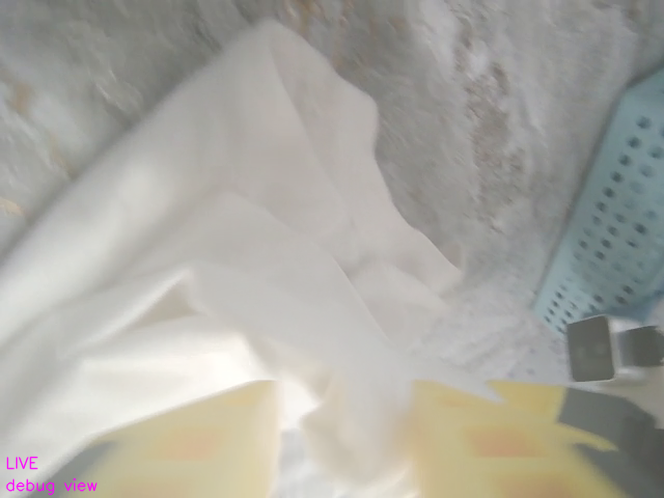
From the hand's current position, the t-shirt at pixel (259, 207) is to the left.
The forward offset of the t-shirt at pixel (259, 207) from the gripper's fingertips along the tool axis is 60mm.
